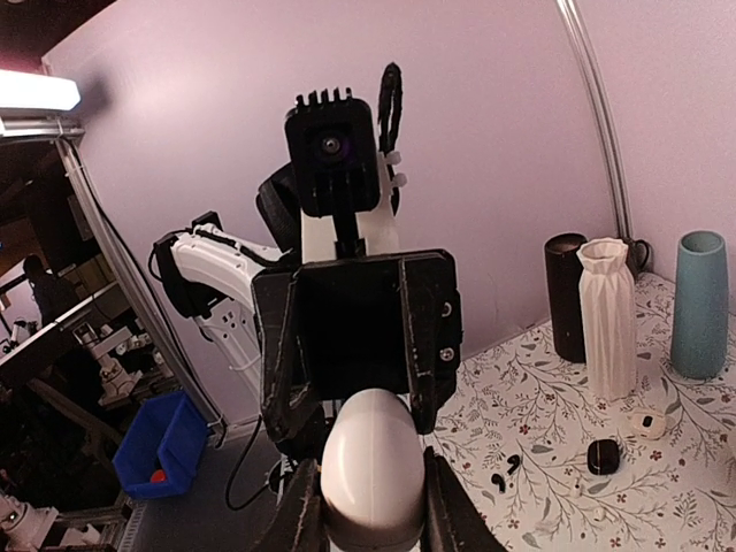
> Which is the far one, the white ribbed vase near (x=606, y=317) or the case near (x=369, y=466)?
The white ribbed vase
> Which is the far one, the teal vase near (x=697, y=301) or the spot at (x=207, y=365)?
The spot at (x=207, y=365)
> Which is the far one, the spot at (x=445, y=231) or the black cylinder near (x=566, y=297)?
The spot at (x=445, y=231)
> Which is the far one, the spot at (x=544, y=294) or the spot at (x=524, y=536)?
The spot at (x=544, y=294)
